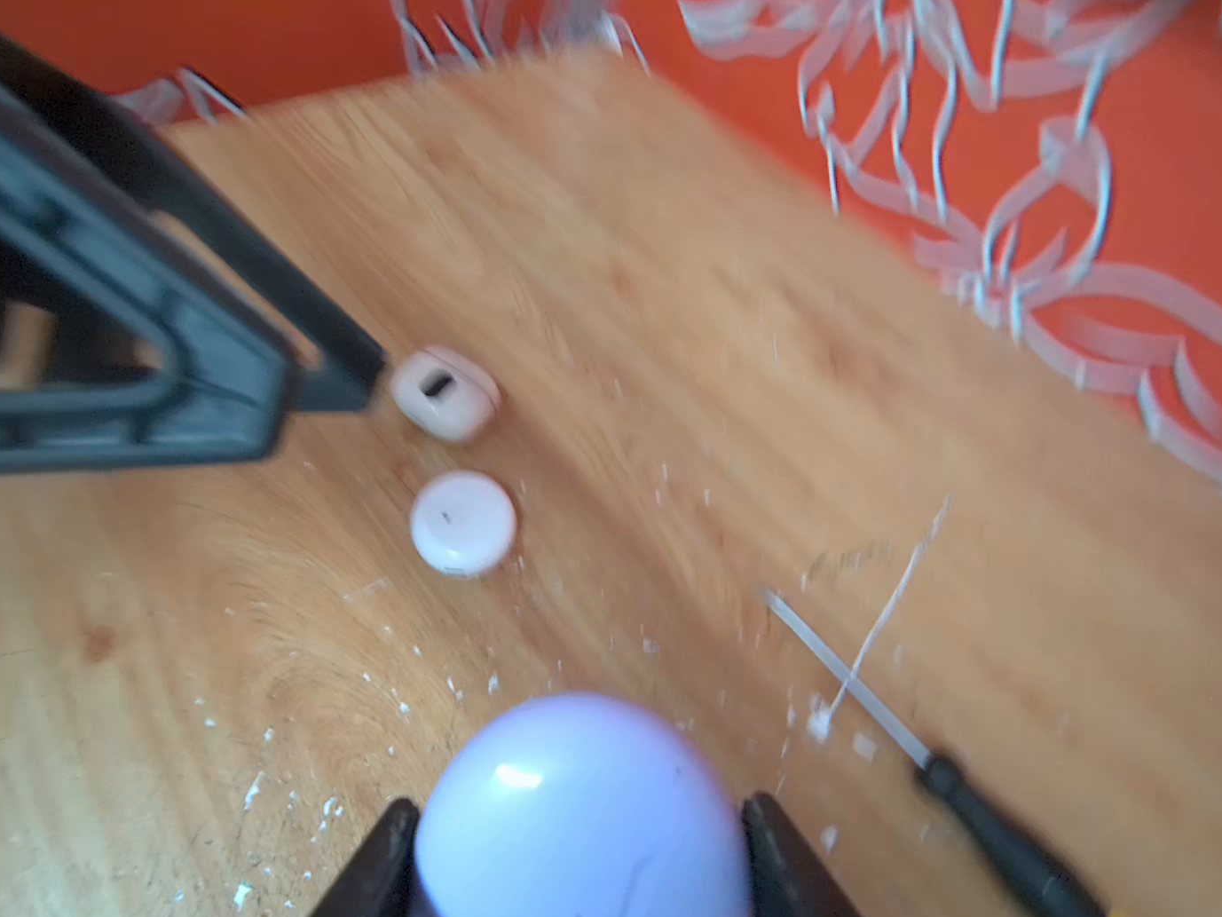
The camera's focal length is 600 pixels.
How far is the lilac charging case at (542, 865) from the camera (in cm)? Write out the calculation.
Physical span ≈ 4.5 cm
Edge pixels: (415, 865), (747, 865)
Apparent span = 747 - 415 = 332 px
Distance = focal length · physical span / apparent span = 600 · 4.5 / 332 = 8.1 cm
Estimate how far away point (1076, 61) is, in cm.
40.2
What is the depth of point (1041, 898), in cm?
23.1
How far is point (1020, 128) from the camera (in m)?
0.439
